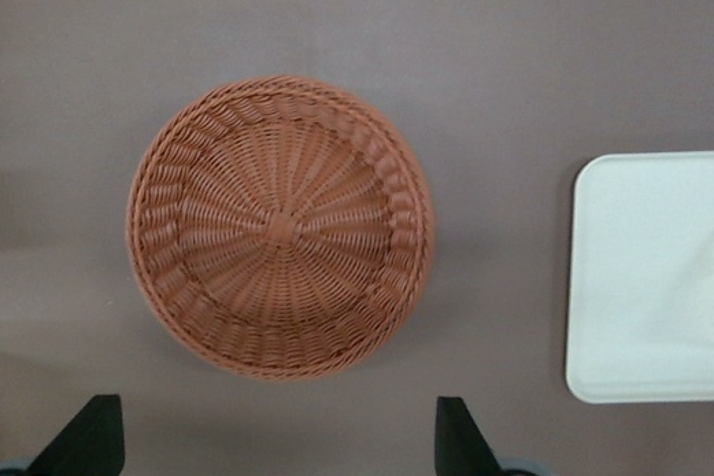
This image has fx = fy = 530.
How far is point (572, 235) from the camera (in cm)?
55.0
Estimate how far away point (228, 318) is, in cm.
55.9
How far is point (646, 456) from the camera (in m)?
0.590
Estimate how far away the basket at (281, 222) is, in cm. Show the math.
Actual size ~ 28.8 cm
Edges: (128, 227), (432, 227)
Size in pixels = 432 - 128 = 304 px
Depth = focal length * actual size / size in pixels = 530 * 28.8 / 304 = 50.2 cm
